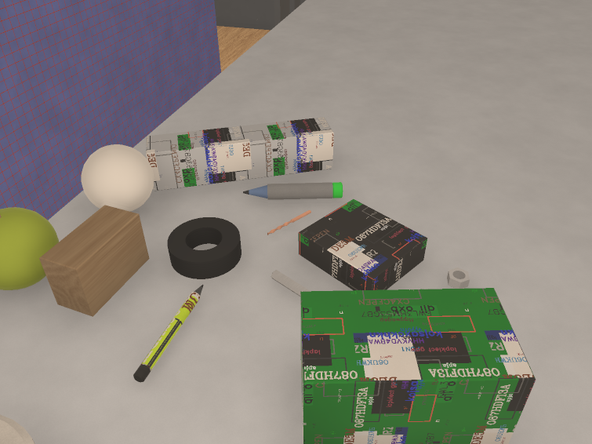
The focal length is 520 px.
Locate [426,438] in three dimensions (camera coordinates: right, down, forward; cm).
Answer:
(7.6, 12.5, 30.1)

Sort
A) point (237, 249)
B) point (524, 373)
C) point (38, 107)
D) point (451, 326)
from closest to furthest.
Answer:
point (524, 373) < point (451, 326) < point (237, 249) < point (38, 107)

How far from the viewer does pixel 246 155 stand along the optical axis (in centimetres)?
54.6

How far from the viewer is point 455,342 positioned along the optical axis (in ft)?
0.948

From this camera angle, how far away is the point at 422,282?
434mm

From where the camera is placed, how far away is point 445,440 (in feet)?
0.995

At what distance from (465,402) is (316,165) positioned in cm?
34.0

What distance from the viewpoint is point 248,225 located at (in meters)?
0.498

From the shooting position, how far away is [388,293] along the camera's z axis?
320 millimetres

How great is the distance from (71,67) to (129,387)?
0.806 m

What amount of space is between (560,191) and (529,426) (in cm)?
29.5

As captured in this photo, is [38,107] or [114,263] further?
[38,107]

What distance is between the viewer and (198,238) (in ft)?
1.543

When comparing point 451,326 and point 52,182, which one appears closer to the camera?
point 451,326

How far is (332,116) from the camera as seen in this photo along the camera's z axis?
0.688 m

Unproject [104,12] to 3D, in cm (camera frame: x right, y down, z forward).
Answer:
(-38.4, -41.9, 103.9)

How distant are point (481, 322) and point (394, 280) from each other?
130 millimetres
